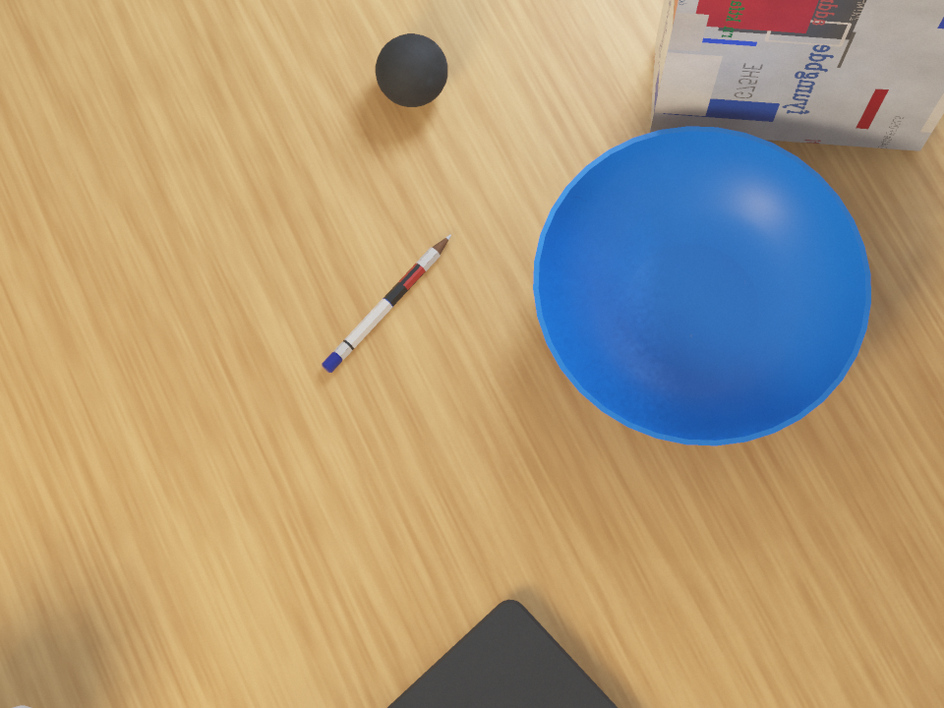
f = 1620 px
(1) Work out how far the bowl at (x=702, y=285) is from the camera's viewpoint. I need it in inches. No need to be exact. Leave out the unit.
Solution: 37
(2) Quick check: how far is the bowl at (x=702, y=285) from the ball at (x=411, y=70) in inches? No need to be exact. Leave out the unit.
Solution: 8
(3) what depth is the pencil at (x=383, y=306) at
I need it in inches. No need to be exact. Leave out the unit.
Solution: 36
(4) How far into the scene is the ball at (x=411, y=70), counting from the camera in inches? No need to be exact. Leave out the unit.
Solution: 37
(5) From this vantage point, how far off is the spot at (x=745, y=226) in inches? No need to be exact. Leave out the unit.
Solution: 37
